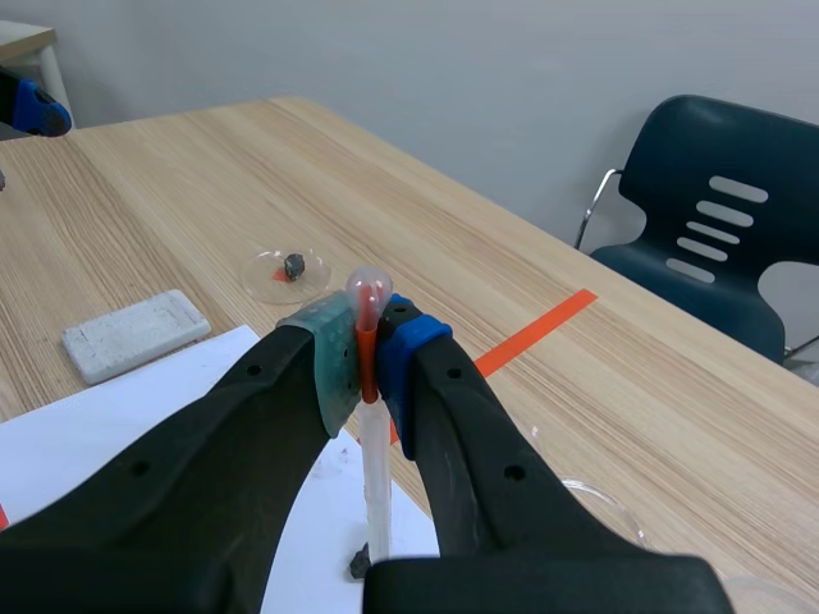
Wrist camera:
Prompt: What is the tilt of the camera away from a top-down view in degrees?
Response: ~50°.

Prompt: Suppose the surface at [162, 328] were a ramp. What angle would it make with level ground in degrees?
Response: ~1°.

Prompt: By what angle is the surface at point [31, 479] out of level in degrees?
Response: ~1°.

